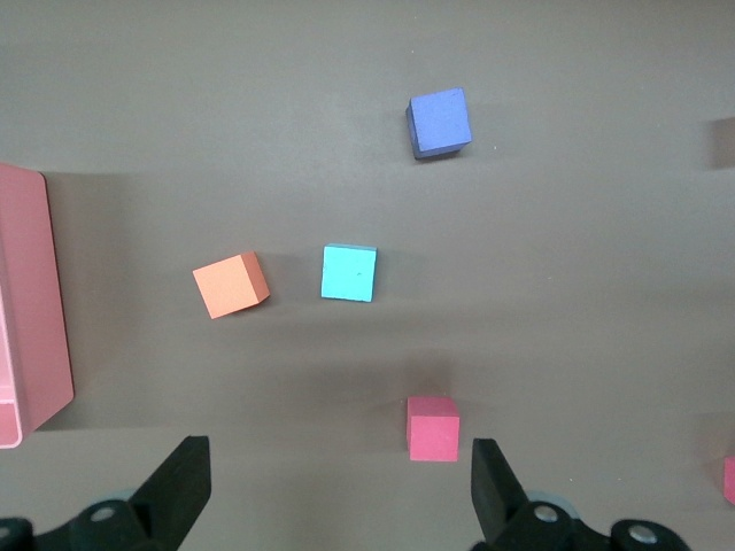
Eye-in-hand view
Is the resting block at x=432, y=427 found on the right side of the jaws from the camera's view? Write 1 for yes and 0 for no.
1
How far is the fingertip position from the blue block at x=348, y=274? In mm, please. Roughly is fine.
Approximately 354 millimetres
